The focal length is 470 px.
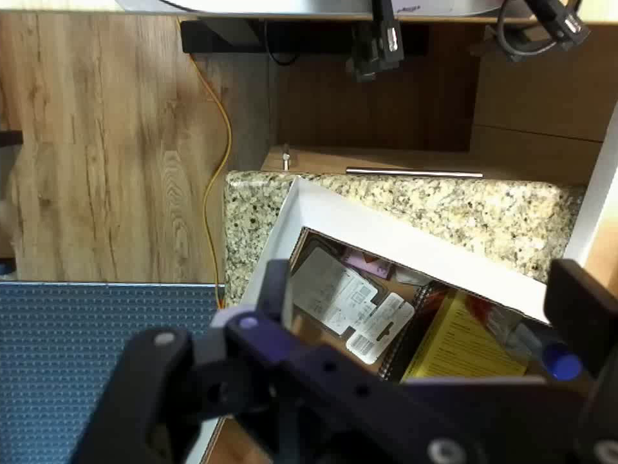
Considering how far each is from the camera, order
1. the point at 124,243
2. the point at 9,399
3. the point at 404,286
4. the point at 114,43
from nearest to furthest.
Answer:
1. the point at 404,286
2. the point at 114,43
3. the point at 124,243
4. the point at 9,399

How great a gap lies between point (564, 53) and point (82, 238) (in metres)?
1.405

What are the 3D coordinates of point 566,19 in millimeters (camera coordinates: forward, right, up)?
(387, 217, 179)

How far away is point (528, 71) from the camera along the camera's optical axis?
1040 mm

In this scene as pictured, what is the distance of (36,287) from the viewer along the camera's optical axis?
1.546 metres

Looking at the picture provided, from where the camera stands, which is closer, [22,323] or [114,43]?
[114,43]

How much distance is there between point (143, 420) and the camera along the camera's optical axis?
0.280ft

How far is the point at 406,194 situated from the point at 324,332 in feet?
0.712

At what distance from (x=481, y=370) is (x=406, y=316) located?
12.8 cm

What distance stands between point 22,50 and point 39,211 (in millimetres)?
463

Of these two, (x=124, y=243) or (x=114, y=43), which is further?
(x=124, y=243)

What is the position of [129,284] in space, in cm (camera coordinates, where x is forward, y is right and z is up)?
(155.7, -57.7, -17.0)

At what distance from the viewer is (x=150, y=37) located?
4.451 feet

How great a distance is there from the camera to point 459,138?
1.446 meters

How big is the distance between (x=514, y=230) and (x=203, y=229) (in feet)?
3.543

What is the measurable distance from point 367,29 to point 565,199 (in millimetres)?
365

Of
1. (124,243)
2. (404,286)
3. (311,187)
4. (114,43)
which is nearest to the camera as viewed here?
(311,187)

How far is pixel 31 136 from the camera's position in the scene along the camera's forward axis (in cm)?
142.8

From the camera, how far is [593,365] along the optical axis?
129mm

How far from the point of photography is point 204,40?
51.08 inches

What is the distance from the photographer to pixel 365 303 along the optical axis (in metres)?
0.616

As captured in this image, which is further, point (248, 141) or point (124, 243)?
point (124, 243)

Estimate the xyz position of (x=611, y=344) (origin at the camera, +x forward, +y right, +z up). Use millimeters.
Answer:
(122, 81, -30)
